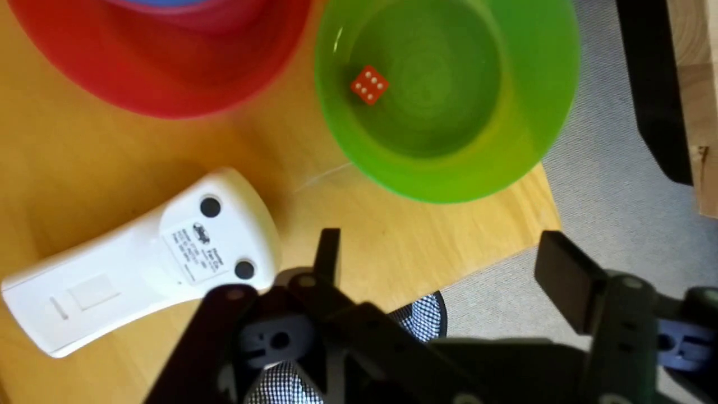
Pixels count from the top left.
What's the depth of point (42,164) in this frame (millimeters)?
Around 212 mm.
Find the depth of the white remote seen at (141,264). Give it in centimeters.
Around 20.1 cm.
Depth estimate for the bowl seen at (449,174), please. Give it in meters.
Around 0.227 m.
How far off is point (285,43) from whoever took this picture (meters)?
Around 0.189 m.
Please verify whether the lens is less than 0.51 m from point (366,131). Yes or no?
Yes.
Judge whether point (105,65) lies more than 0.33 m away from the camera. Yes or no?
No.
